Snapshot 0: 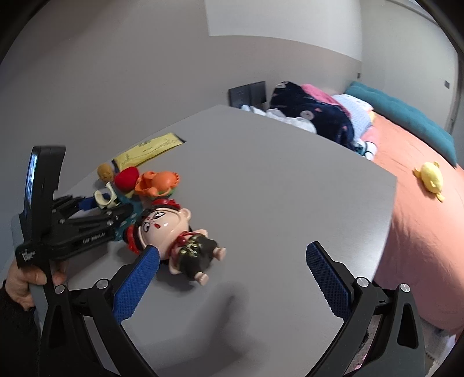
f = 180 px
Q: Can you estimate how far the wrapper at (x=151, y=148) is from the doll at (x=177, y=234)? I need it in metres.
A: 0.223 m
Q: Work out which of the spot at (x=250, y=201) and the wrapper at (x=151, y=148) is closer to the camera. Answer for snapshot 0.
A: the spot at (x=250, y=201)
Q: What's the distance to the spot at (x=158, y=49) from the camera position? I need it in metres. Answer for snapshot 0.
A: 0.278 m
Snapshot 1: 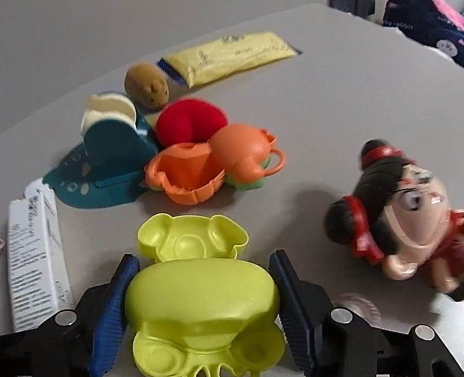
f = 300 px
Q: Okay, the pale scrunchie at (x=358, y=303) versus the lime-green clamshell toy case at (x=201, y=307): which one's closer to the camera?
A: the lime-green clamshell toy case
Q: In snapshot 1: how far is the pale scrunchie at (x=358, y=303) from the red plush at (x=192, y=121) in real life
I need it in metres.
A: 0.146 m
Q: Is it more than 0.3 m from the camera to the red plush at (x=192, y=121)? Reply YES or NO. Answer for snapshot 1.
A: NO
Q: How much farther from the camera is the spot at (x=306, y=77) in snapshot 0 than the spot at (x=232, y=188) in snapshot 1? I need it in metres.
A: 0.546 m
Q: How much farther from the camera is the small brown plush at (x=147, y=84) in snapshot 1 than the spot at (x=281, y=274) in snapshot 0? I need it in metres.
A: 0.062 m
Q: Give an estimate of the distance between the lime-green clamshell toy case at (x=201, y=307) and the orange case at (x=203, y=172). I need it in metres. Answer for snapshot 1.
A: 0.095 m
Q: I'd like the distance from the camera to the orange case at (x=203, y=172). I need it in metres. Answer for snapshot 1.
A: 0.170 m
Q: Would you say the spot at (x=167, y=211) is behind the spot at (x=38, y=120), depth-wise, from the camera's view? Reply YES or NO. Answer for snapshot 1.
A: NO
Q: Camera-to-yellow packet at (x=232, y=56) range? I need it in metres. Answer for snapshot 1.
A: 0.252 m
